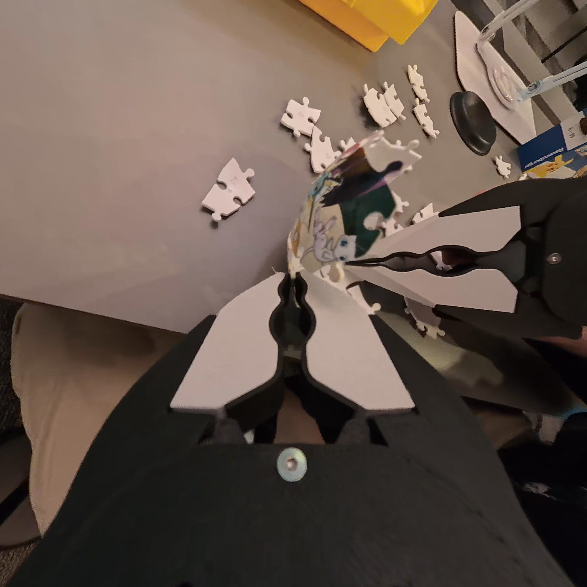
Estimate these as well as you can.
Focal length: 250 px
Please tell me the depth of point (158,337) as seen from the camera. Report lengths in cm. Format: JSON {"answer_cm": 15.8}
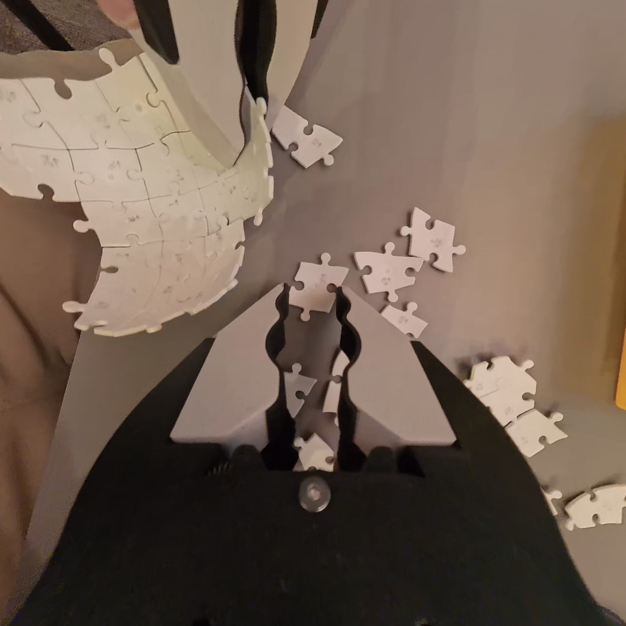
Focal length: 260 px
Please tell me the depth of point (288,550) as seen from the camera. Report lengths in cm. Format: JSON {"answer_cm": 4.3}
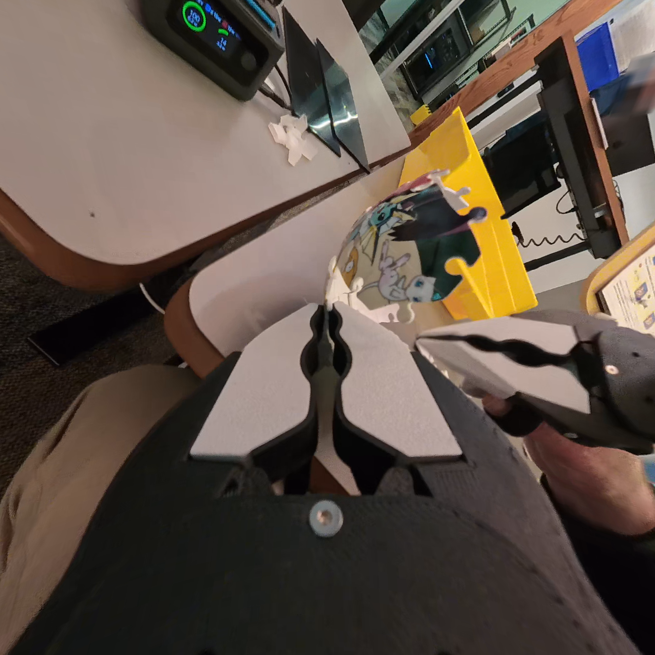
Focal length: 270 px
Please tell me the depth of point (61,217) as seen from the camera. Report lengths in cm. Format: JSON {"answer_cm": 10.8}
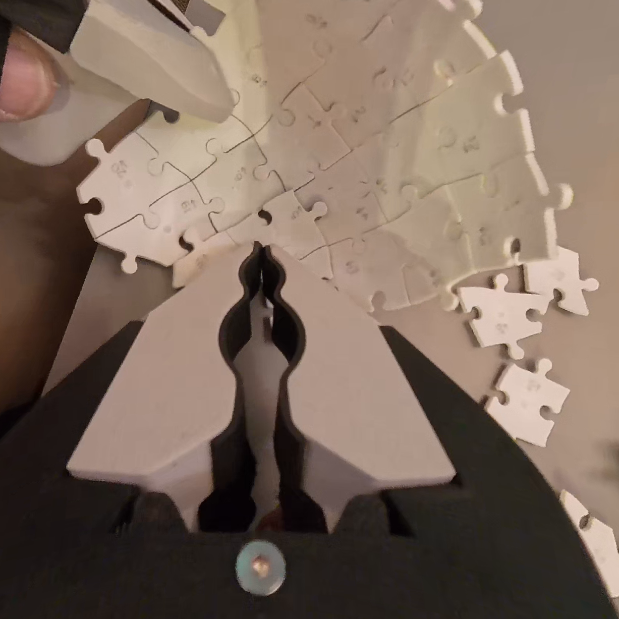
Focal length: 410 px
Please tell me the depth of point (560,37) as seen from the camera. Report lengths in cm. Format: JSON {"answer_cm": 21.2}
